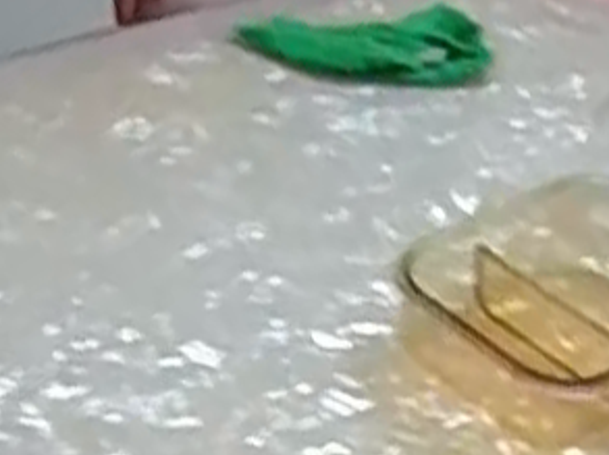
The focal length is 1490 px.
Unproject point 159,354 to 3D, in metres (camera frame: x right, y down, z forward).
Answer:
(-0.084, 0.074, 0.864)

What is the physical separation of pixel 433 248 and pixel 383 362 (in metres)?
0.085

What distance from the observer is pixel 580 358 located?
2.946 feet

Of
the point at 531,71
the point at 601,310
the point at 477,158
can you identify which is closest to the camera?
the point at 601,310

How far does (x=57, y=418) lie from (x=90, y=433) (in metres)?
0.021

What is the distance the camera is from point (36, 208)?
0.972m

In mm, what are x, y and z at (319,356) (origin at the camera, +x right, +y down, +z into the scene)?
(8, 76, 884)

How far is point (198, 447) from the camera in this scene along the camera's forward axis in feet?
2.647

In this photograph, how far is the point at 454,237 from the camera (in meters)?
0.931

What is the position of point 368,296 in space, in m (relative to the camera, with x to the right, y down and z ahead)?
(0.040, 0.043, 0.937)

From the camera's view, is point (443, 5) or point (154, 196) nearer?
point (154, 196)

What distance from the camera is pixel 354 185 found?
1026mm

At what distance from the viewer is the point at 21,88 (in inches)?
43.50

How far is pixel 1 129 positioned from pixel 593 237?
0.413m

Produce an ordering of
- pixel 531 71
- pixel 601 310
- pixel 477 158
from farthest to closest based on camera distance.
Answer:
pixel 531 71 > pixel 477 158 > pixel 601 310

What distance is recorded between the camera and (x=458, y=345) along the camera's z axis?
35.36 inches

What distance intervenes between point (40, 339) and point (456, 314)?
251 mm

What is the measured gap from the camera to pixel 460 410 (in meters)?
0.858

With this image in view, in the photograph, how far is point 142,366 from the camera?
855mm

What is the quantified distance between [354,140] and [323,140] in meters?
0.022

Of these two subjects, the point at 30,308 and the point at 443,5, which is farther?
the point at 443,5

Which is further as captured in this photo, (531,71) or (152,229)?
(531,71)

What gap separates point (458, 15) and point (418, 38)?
5.6 centimetres
